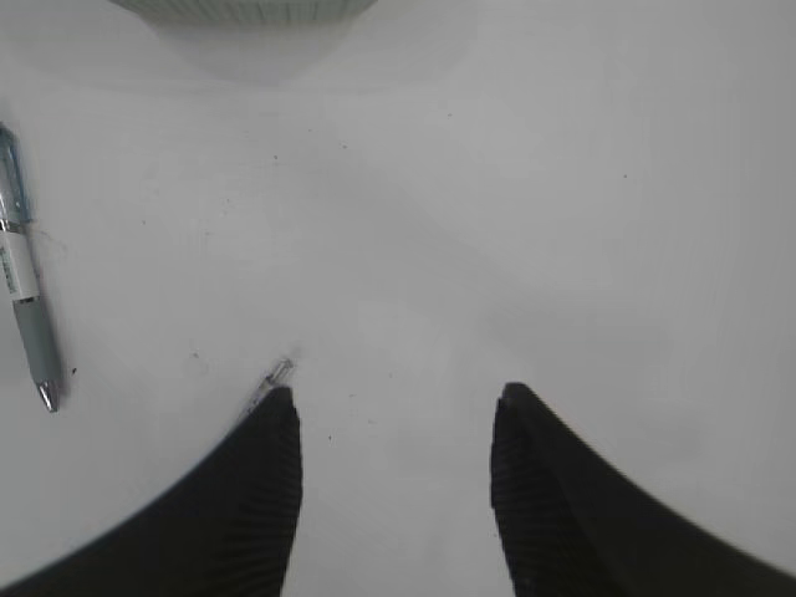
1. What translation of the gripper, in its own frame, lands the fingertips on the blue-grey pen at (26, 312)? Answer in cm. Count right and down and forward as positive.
(-16.7, 6.1, 15.7)
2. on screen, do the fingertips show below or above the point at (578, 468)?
above
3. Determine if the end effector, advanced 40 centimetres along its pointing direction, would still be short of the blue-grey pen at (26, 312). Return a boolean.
false
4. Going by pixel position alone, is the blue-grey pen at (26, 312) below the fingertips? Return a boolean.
false
